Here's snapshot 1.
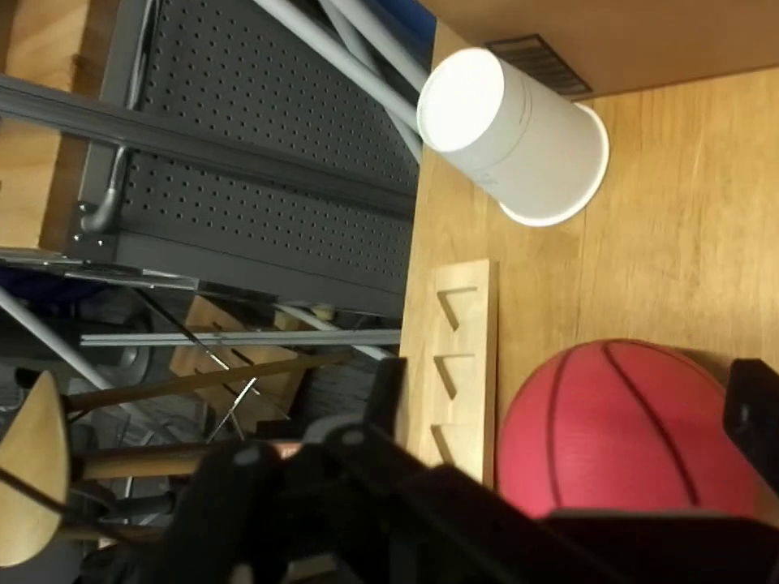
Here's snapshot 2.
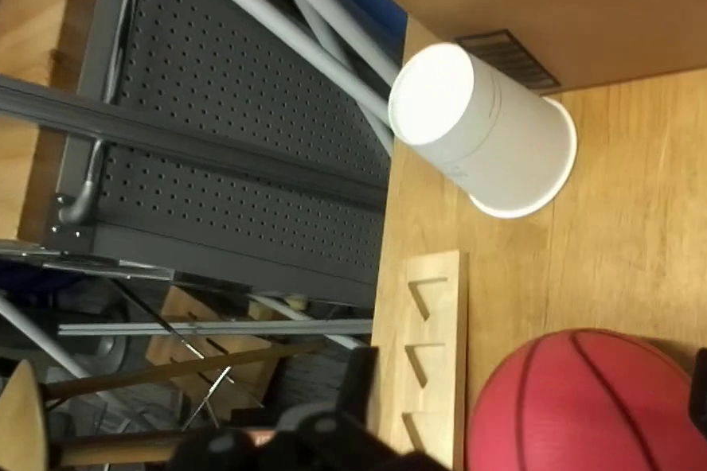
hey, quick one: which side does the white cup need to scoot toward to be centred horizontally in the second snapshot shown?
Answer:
Left.
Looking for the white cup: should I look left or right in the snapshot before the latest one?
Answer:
Right.
